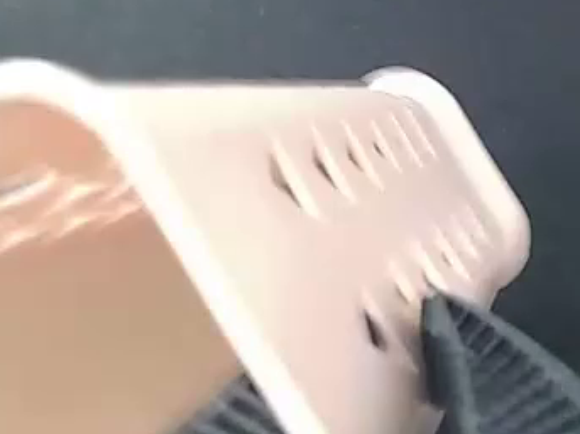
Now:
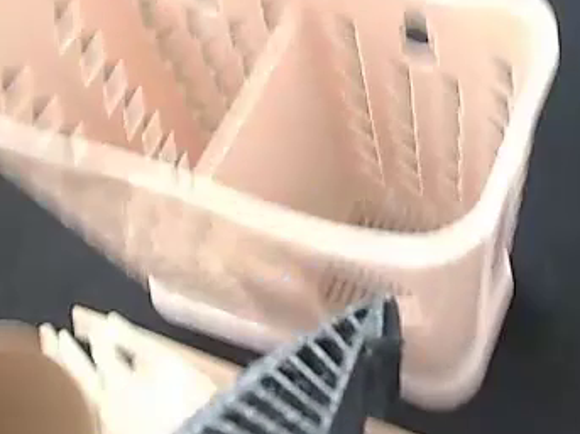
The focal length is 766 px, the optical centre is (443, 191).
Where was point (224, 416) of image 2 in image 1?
on the gripper
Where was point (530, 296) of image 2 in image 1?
hidden
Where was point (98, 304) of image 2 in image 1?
out of view
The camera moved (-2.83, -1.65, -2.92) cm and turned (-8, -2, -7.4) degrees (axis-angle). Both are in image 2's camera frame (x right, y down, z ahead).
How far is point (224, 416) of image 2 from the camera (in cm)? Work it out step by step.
Same point in image 1: it moves with the camera, so can't triangulate
Estimated depth ~ 9.8 cm
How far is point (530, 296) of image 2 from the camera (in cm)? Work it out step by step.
Same point in image 1: hidden, so can't triangulate
Estimated depth ~ 31.1 cm
